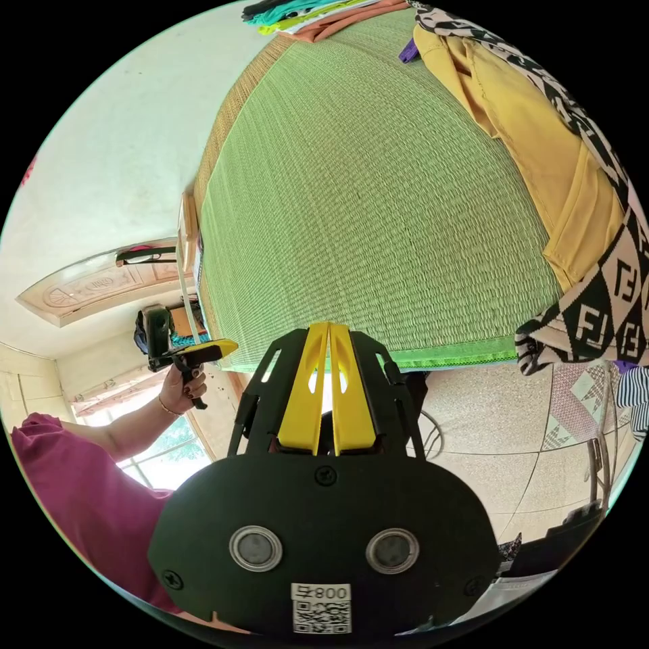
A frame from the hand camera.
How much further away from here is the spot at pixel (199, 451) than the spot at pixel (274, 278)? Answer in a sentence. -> The spot at pixel (199, 451) is more remote from the camera than the spot at pixel (274, 278) by 211.6 cm.
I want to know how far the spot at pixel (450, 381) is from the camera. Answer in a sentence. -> The photo places the spot at pixel (450, 381) at a depth of 60.1 cm.
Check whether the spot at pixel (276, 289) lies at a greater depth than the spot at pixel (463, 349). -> Yes.
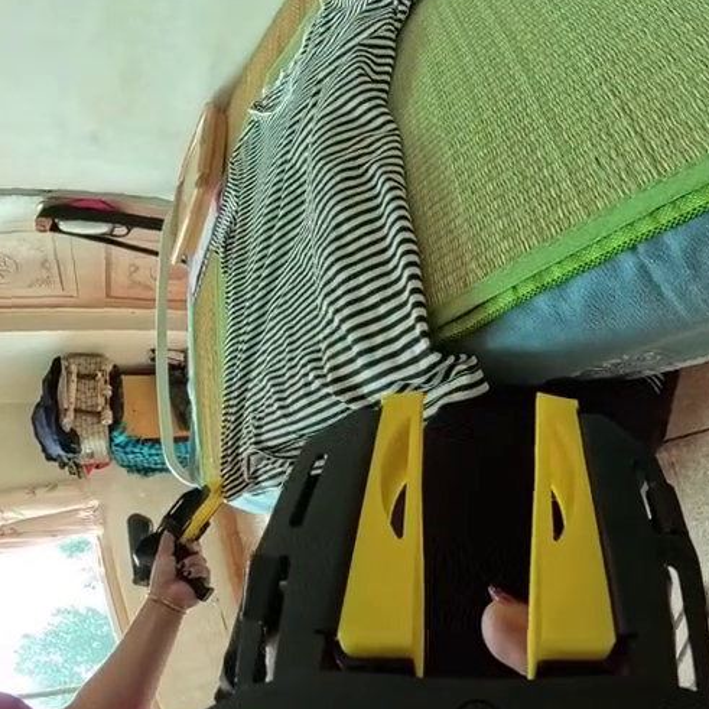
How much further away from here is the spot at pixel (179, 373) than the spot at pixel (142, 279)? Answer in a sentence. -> The spot at pixel (179, 373) is more remote from the camera than the spot at pixel (142, 279) by 51.2 cm.
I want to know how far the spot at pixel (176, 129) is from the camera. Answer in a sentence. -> The photo places the spot at pixel (176, 129) at a depth of 107.8 cm.
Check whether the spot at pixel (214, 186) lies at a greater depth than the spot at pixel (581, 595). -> Yes.
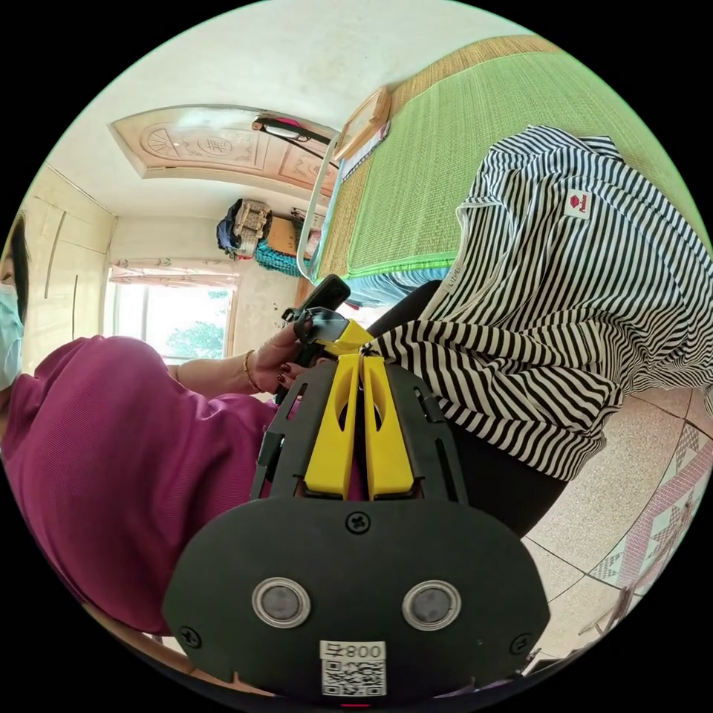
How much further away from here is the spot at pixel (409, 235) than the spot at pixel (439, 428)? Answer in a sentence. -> The spot at pixel (409, 235) is more remote from the camera than the spot at pixel (439, 428) by 28.0 cm.
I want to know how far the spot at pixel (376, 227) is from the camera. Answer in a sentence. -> The photo places the spot at pixel (376, 227) at a depth of 46.2 cm.
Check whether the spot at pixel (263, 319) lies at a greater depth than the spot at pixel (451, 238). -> Yes.
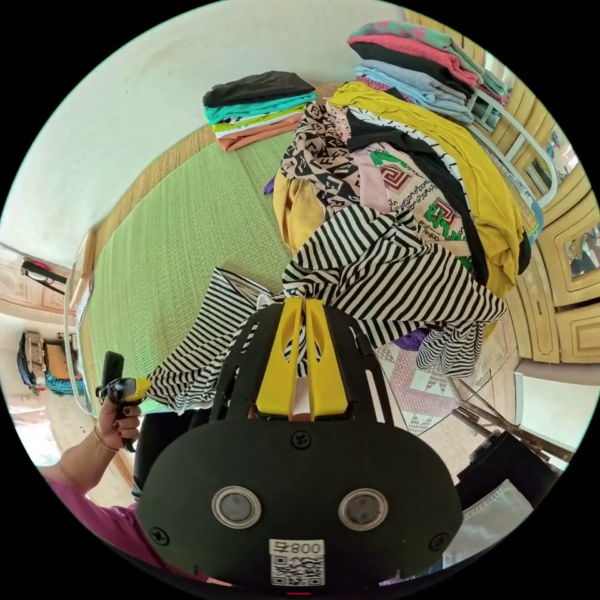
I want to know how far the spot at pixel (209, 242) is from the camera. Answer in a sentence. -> The photo places the spot at pixel (209, 242) at a depth of 32.5 cm.
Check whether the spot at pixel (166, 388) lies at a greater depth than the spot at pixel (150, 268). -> No.
